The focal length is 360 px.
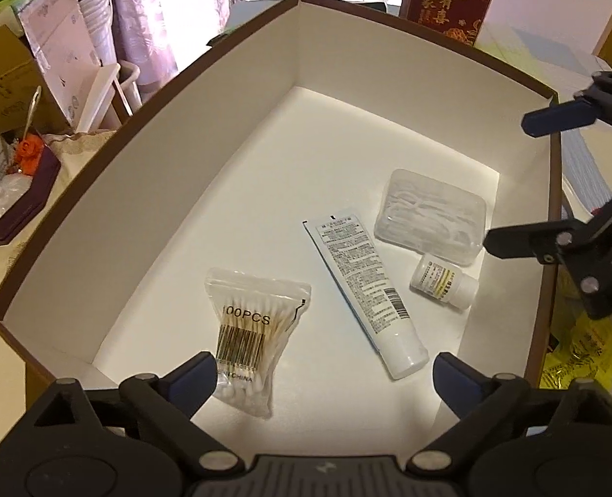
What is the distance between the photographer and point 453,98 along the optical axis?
295 millimetres

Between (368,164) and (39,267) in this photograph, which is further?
(368,164)

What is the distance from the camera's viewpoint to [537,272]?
164mm

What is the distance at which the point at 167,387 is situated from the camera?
9.7 centimetres

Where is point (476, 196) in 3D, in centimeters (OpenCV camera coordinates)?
(14.3, -4.5, 28.0)

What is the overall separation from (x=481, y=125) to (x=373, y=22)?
138 millimetres

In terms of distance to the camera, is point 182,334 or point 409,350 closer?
point 409,350

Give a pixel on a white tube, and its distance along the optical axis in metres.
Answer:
[368, 294], 0.244 metres

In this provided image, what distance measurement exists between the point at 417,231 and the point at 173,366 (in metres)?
0.207

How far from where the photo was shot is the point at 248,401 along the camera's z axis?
0.204 metres

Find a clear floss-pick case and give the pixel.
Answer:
(432, 215)

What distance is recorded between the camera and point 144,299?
255 millimetres

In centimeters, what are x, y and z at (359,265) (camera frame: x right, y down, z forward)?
(3.8, 1.2, 26.0)

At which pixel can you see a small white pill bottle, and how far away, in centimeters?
(446, 279), 24.6 centimeters

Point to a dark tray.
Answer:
(10, 201)

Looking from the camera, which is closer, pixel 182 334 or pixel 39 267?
pixel 39 267

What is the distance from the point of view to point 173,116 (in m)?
0.216

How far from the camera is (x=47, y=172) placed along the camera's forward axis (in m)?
0.657

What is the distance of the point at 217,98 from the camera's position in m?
0.252

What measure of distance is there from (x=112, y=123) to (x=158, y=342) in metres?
1.183

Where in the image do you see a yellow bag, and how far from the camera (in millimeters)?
[582,352], 225 millimeters

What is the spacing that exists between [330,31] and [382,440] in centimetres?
34.1
